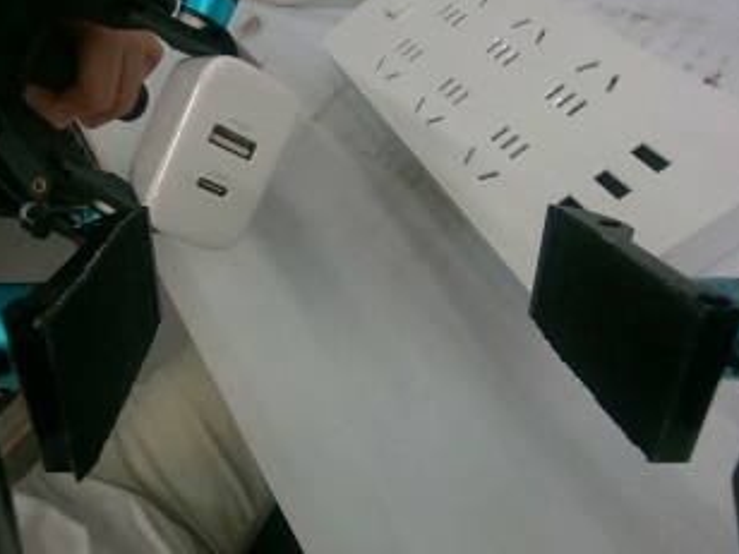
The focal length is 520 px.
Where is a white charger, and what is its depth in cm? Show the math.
Position in the image: (209, 147)
Edge pixels: (169, 234), (249, 62)
Size in the image = sqrt((249 - 169)^2 + (234 - 62)^2) = 190 px
Real size: about 5.1 cm
Depth = focal length * real size / size in the image = 520 * 5.1 / 190 = 14.0 cm
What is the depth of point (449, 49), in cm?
24.2
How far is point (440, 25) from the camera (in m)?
0.253
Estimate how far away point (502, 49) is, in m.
0.225
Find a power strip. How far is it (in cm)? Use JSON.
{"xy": [565, 111], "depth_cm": 19.5}
